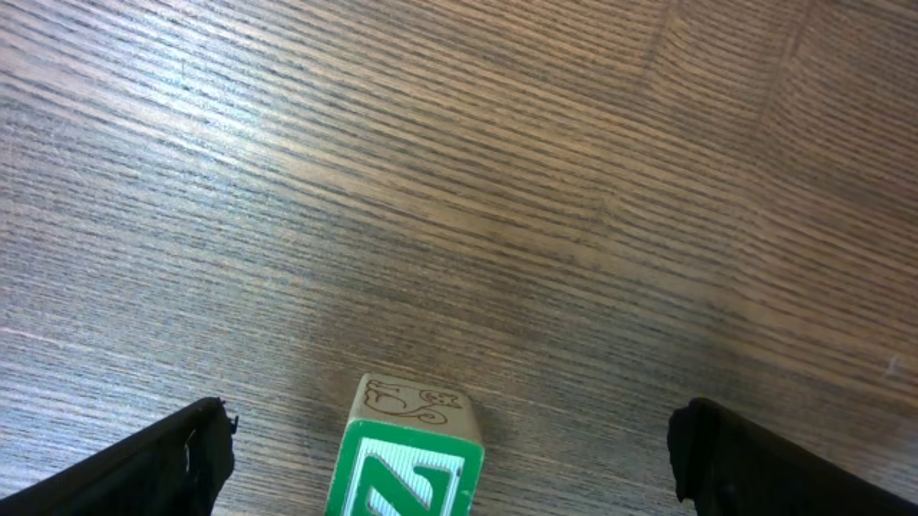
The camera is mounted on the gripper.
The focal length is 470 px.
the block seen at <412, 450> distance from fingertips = 1.1cm
